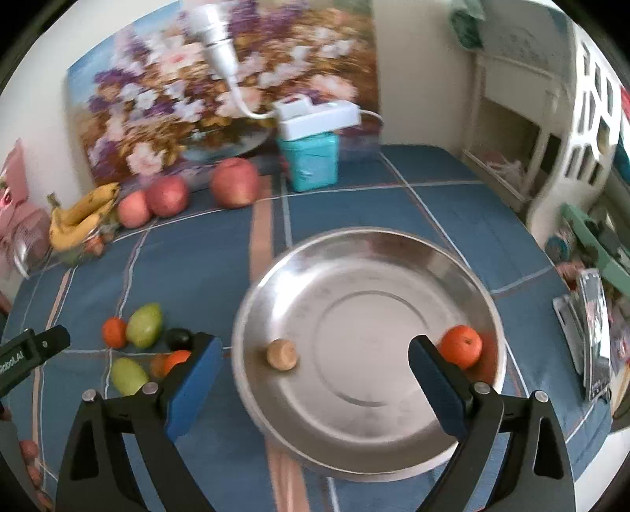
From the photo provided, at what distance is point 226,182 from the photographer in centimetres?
31.0

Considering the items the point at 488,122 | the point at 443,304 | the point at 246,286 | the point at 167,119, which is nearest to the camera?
the point at 443,304

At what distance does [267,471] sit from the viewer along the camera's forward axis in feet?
0.457

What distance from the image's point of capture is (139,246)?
12.28 inches

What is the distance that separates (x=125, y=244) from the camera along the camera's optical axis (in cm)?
32.2

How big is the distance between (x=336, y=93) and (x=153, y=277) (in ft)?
1.312

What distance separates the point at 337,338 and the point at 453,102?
0.566 metres

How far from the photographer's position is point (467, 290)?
20.3 centimetres

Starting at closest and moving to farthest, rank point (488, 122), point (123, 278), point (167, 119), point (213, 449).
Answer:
point (213, 449) < point (123, 278) < point (167, 119) < point (488, 122)

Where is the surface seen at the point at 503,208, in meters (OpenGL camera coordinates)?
(0.336, 0.109, -0.321)

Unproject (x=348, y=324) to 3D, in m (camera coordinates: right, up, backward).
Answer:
(0.032, -0.051, -0.222)

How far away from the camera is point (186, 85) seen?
27.0 centimetres

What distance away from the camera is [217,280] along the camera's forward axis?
0.852 ft

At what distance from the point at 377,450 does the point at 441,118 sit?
61.7 cm

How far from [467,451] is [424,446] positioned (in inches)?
5.19

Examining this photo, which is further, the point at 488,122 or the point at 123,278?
the point at 488,122

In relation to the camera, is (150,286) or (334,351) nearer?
(334,351)

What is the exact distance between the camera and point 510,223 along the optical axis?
0.298 m

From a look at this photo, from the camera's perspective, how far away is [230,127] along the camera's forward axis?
340mm

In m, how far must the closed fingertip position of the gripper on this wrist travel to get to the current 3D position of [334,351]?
0.087

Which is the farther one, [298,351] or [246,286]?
[246,286]

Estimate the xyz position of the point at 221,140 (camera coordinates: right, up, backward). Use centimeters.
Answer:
(-16.1, 22.3, -35.2)

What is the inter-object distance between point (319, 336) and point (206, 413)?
5.07 inches

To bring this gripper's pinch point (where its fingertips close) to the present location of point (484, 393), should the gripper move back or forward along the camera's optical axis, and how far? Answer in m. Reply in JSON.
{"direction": "back", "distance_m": 0.069}

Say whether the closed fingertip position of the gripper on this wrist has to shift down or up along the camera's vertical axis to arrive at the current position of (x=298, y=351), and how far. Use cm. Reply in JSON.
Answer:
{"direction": "down", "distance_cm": 3.6}

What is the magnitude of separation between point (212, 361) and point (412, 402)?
164 millimetres

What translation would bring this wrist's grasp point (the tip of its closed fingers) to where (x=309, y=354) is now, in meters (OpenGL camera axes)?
(-0.006, -0.038, -0.076)
